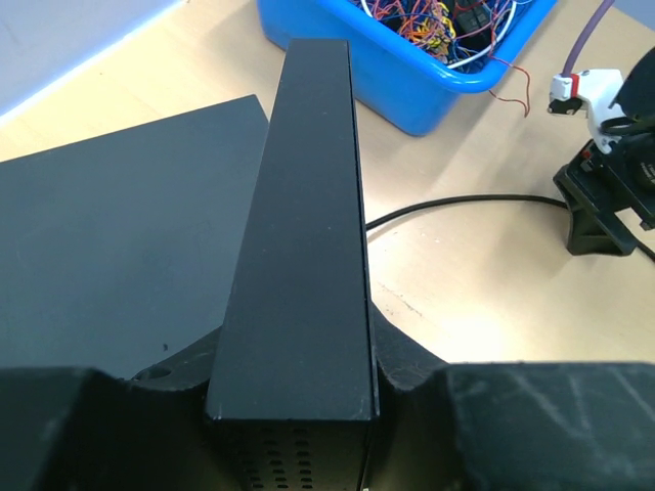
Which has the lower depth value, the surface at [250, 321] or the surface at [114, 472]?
The surface at [114, 472]

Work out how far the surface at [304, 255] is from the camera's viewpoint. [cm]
9.0 cm

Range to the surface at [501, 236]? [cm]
44.0 cm

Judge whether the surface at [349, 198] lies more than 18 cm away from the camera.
No

